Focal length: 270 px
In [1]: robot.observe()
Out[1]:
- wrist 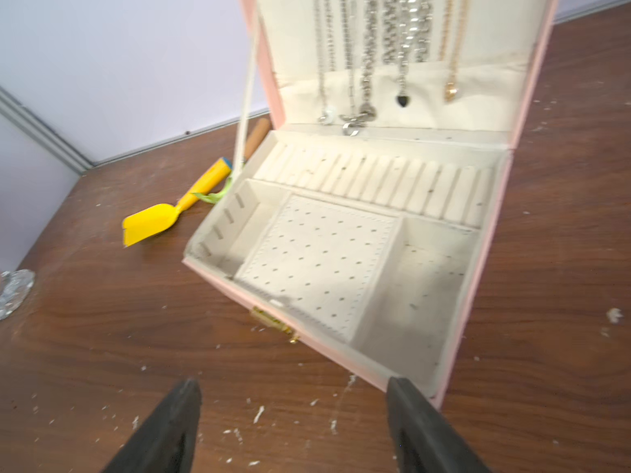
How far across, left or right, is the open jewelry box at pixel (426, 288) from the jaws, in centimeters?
12.0 to the right
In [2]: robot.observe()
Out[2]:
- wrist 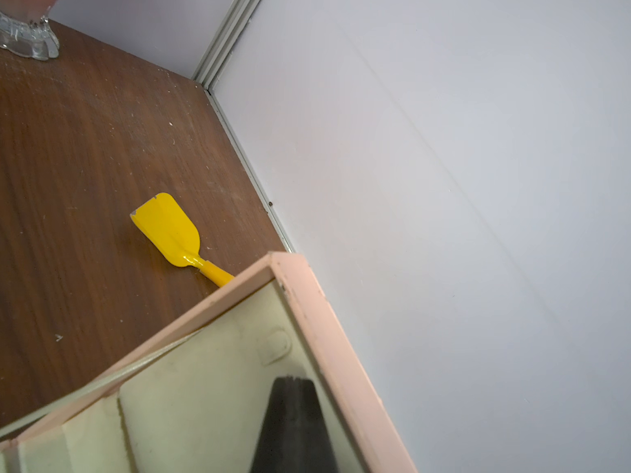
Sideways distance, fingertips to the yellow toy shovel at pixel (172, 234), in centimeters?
14.2 to the left
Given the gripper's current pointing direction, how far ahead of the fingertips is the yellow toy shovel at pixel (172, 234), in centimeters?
25.7
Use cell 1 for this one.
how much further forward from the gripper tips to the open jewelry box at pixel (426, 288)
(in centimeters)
12.1
